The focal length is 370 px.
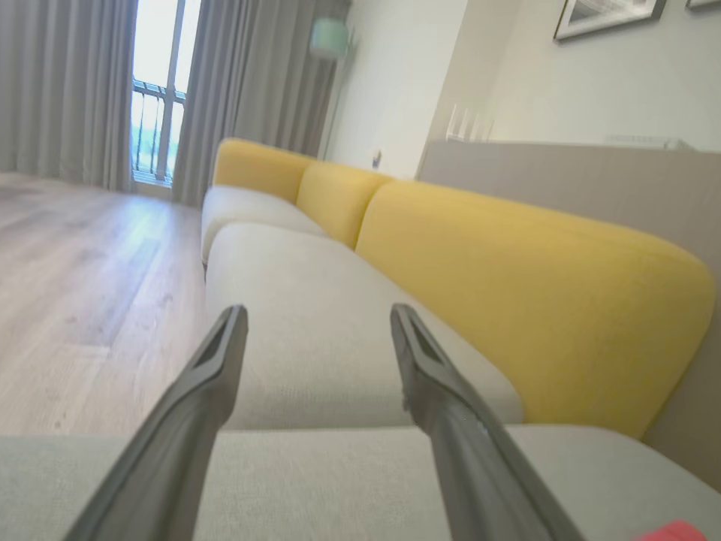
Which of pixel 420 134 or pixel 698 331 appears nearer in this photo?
pixel 698 331

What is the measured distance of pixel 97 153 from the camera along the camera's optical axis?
286.0cm

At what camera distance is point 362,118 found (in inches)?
104.30

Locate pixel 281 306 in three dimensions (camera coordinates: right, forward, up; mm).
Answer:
(-159, 720, -73)

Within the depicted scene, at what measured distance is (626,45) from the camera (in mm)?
1344

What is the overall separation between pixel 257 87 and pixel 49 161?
1.854 metres

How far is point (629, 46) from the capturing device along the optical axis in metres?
1.334

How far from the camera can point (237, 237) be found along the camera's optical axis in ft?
3.914

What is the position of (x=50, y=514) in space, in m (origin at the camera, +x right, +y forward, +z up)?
(-0.216, 0.218, -0.171)

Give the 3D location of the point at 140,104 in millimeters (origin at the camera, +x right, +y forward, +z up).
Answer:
(-1910, 3012, 1457)

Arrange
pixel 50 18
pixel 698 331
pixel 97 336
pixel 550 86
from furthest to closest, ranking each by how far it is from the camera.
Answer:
pixel 50 18, pixel 550 86, pixel 97 336, pixel 698 331

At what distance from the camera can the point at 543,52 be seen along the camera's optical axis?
1.662 m

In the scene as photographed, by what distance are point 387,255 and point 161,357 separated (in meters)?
0.849

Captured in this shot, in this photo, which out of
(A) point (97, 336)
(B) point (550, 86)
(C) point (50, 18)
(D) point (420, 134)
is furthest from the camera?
(C) point (50, 18)

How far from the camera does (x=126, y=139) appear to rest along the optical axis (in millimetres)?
2902

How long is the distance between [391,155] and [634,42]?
1.142 metres

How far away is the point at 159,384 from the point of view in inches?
35.41

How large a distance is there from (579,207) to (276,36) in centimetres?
305.0

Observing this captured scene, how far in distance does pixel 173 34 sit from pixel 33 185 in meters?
1.685

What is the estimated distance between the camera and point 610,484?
0.452 metres

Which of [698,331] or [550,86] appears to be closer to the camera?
[698,331]

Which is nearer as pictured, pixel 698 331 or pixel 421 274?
pixel 698 331

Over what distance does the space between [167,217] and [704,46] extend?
281.9 centimetres
